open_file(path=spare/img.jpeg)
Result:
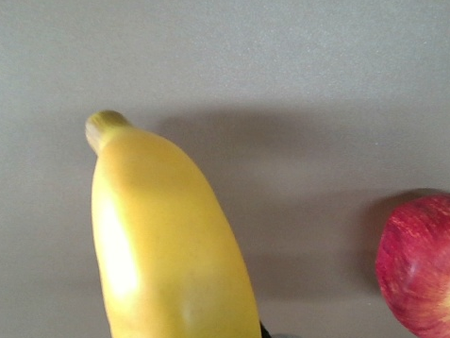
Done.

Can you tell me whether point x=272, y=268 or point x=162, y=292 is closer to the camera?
Point x=162, y=292.
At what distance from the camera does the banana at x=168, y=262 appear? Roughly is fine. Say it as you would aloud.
Nine centimetres.
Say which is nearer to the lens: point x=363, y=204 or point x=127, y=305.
Point x=127, y=305.
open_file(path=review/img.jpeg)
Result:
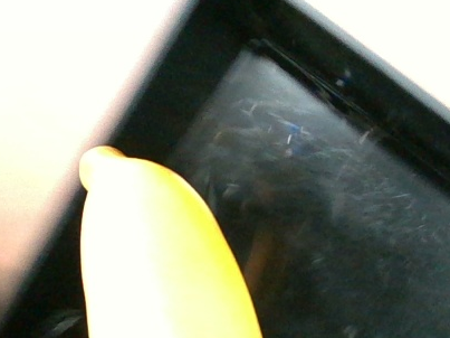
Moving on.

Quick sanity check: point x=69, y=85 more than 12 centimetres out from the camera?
Yes.
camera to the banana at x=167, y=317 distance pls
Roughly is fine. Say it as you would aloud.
Nine centimetres.
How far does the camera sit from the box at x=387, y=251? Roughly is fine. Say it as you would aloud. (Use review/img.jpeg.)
Twenty-five centimetres.
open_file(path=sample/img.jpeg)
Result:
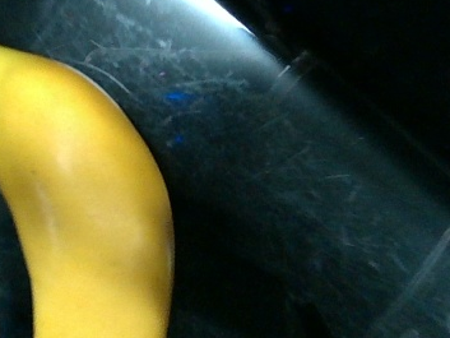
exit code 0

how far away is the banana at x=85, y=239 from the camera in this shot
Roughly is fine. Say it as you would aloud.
Eleven centimetres.
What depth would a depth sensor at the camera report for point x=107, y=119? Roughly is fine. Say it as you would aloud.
Twelve centimetres.
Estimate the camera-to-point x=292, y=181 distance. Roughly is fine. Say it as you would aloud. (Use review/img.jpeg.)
Twenty-five centimetres.
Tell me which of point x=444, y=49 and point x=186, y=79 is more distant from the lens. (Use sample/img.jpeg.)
Point x=186, y=79.
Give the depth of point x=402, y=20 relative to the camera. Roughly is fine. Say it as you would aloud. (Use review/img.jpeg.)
Twenty-three centimetres.
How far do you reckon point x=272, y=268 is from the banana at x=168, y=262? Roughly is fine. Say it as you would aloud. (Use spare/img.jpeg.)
Thirteen centimetres.
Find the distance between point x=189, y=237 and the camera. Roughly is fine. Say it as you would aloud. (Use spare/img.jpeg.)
Nine centimetres.
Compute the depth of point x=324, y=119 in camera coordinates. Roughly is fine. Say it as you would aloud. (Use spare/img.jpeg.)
Nineteen centimetres.
